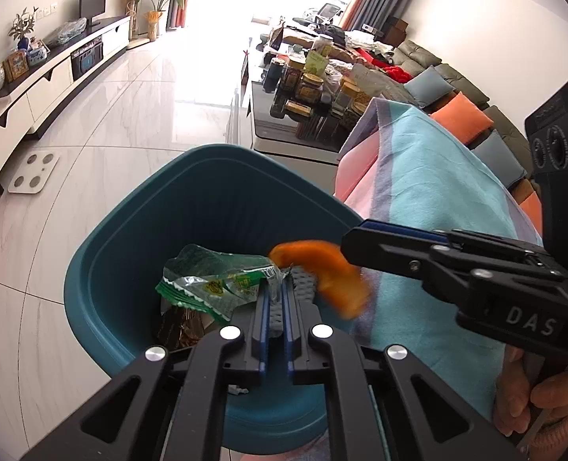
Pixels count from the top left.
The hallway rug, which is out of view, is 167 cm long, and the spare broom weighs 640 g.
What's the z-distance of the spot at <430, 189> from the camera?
16.9cm
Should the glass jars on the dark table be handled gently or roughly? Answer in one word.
Gently
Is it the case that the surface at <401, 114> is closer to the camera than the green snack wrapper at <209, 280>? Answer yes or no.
No
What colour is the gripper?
The gripper is black.
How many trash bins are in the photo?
There is one trash bin.
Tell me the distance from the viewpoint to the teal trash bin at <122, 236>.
13.7cm
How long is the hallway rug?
The hallway rug is 167 cm long.
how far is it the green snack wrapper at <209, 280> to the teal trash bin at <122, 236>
7.6cm
